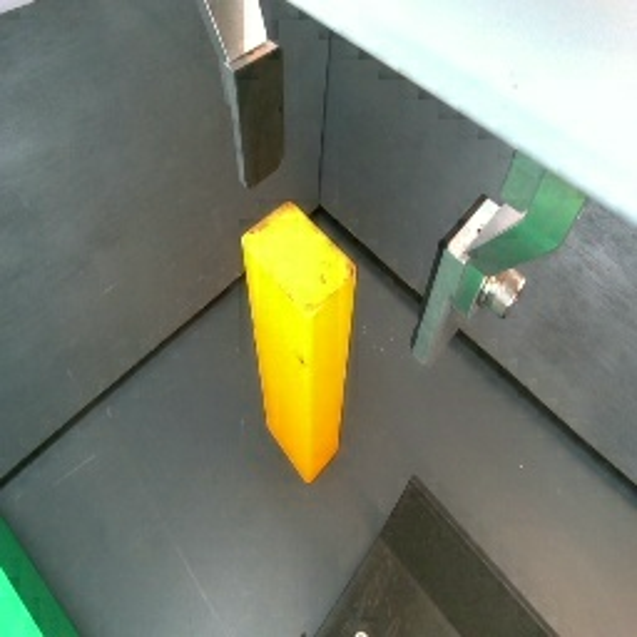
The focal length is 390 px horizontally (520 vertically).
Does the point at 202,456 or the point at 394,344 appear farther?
the point at 394,344

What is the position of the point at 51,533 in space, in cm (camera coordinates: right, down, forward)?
(-18.0, 11.0, 26.7)

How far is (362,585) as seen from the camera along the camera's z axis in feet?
0.81

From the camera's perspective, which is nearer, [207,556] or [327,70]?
[207,556]

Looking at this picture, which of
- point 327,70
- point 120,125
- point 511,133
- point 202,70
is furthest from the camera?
point 327,70

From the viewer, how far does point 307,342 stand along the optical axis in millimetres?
177

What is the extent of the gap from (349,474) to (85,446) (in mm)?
201

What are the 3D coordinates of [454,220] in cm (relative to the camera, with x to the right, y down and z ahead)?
(12.4, -6.6, 33.8)

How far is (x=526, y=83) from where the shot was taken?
65mm

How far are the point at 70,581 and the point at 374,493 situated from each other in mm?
208

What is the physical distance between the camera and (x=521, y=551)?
0.26m

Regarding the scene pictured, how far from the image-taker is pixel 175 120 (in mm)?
330

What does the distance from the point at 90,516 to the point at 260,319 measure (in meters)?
0.17

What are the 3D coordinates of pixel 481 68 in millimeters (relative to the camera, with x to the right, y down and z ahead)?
(30, -34, 68)

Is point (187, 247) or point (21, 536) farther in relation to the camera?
point (187, 247)

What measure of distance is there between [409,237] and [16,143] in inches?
12.37

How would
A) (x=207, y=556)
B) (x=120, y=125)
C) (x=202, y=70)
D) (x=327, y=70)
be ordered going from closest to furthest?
(x=207, y=556) → (x=120, y=125) → (x=202, y=70) → (x=327, y=70)

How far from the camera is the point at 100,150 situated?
0.990ft

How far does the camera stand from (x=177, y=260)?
13.21 inches

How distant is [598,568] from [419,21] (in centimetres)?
30.1

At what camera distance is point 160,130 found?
12.75 inches

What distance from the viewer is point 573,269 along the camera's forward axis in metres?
0.29
